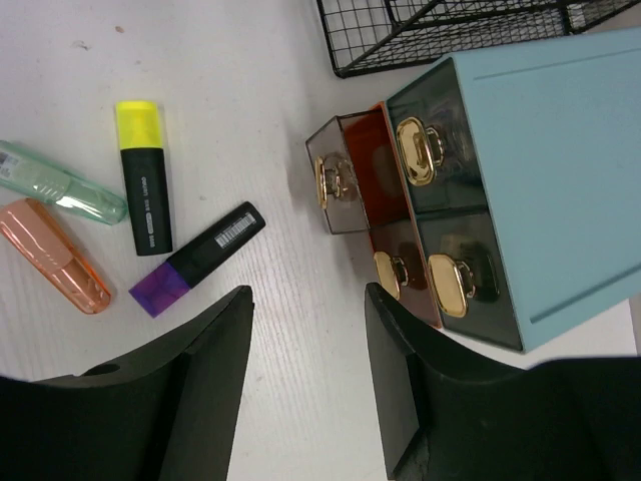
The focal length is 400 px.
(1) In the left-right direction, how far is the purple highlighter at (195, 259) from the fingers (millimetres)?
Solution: 83 mm to the left.
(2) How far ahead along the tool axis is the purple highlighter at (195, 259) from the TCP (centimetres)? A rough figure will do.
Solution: 9 cm.
